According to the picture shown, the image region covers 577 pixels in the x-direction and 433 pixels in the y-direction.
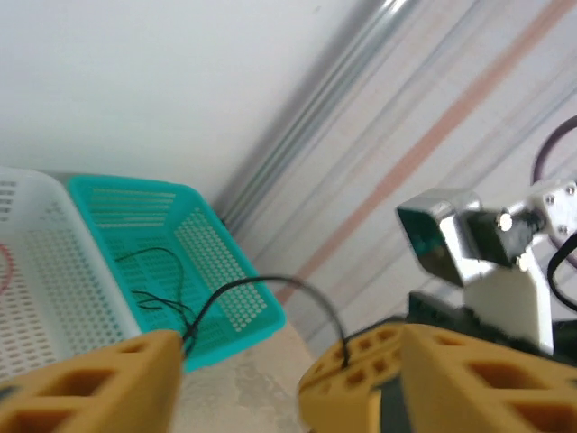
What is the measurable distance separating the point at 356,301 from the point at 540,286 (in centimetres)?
65.2

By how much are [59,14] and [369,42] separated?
1.852 ft

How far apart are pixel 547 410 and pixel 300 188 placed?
0.802 m

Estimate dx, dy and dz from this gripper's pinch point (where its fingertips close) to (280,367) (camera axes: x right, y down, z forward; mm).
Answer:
(-8, 256, 571)

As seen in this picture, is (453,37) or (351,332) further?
(351,332)

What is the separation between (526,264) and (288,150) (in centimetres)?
74.9

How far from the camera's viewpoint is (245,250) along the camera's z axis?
94.4 centimetres

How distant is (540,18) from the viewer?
1.959ft

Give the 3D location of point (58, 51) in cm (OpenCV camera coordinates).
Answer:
(-30.8, -22.0, 47.2)

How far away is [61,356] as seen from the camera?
0.432 meters

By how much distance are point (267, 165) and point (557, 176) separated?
59.1cm

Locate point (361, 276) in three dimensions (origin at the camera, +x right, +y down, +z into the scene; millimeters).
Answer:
(167, 136, 771)

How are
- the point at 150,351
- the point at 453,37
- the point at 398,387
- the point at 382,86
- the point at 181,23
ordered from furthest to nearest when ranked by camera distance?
1. the point at 382,86
2. the point at 453,37
3. the point at 181,23
4. the point at 398,387
5. the point at 150,351

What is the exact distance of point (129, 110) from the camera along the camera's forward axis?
0.606 m

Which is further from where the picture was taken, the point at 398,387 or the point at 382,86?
the point at 382,86

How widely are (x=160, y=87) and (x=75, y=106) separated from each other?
138mm

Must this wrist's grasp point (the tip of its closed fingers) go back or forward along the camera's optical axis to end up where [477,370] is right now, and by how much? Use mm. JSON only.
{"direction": "back", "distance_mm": 23}

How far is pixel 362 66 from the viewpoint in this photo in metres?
0.768

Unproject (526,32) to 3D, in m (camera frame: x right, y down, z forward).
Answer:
(0.423, -0.316, 0.607)

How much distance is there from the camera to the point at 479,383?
2.46 inches

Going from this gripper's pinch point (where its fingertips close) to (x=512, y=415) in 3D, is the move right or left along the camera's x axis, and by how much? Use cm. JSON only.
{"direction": "right", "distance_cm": 3.5}

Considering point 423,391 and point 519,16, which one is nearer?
point 423,391

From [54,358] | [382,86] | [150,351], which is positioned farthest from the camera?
[382,86]

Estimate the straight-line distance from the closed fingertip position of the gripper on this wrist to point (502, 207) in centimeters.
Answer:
11.0

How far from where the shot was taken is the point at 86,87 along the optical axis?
530mm

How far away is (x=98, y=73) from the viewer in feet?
1.726

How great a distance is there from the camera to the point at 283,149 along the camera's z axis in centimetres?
86.4
